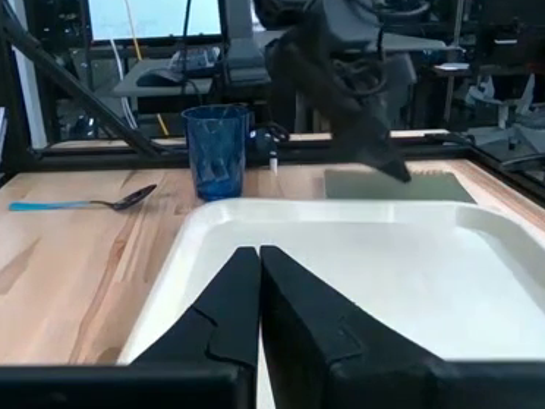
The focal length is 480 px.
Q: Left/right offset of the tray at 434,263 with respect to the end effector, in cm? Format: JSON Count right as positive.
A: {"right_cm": 19.8}
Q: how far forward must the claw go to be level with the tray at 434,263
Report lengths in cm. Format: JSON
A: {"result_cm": 30.7}
